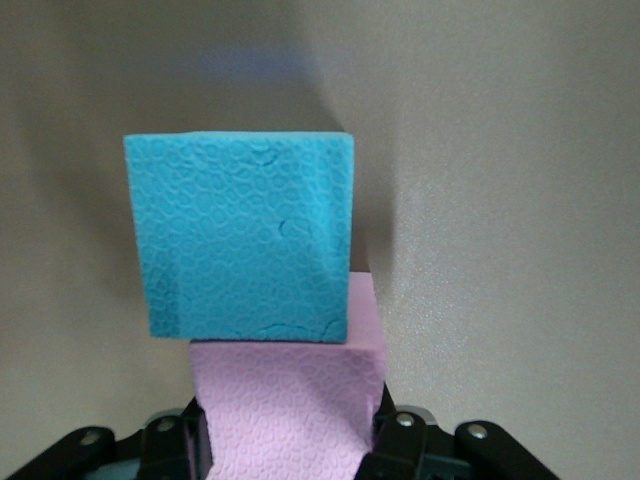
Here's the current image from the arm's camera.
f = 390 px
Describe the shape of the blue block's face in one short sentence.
The blue block's face is roughly square.
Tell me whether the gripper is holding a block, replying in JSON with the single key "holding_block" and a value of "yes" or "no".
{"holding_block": "yes"}
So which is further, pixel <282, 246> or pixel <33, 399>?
Pixel <33, 399>
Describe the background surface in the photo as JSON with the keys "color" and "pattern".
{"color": "greyish beige", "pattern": "plain"}
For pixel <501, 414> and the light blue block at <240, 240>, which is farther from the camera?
Pixel <501, 414>
